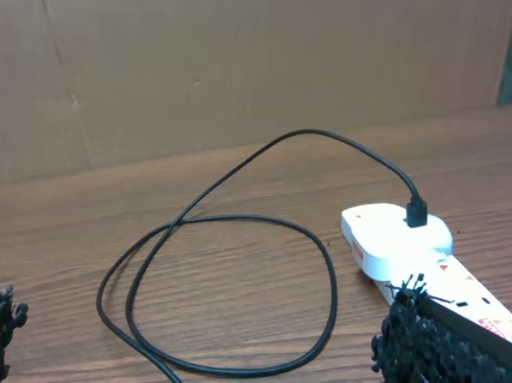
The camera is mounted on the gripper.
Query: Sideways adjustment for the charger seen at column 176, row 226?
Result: Around 33 mm left.
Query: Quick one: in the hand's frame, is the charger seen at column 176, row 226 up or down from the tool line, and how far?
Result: Move the gripper 194 mm down.
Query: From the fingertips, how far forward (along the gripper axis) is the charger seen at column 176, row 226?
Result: It's 330 mm.
